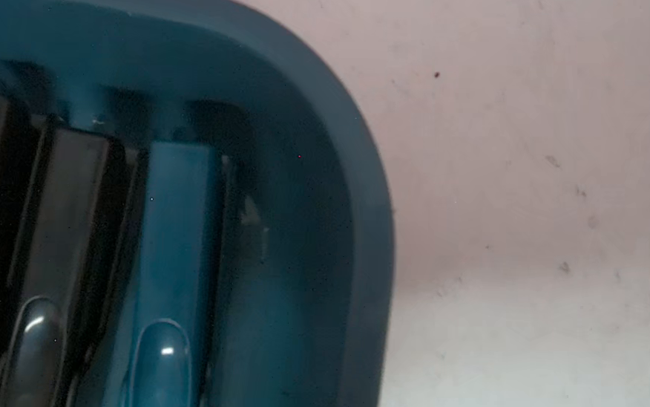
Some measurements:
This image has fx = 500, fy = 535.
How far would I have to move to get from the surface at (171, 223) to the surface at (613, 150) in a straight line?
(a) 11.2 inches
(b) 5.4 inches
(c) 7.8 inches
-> (b) 5.4 inches
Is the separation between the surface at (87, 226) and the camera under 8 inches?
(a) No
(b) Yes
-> (b) Yes
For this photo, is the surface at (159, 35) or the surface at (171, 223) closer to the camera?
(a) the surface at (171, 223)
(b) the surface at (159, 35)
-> (b) the surface at (159, 35)
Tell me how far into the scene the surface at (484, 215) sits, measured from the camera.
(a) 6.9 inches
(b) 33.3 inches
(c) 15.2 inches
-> (a) 6.9 inches
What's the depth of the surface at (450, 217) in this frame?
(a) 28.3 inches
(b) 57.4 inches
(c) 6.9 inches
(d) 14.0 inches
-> (c) 6.9 inches
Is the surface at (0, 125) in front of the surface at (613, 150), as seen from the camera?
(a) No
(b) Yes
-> (b) Yes
